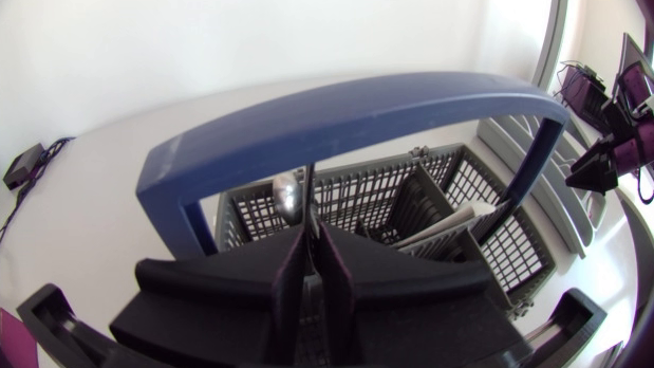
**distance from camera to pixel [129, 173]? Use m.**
0.319 m.

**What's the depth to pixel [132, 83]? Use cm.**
40.7 cm.

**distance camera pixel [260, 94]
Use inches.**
19.8 in.

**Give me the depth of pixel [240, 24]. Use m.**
0.423 m.

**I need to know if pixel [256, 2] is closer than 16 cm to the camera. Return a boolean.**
False

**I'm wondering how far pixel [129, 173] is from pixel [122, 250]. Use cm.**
16.3 cm.

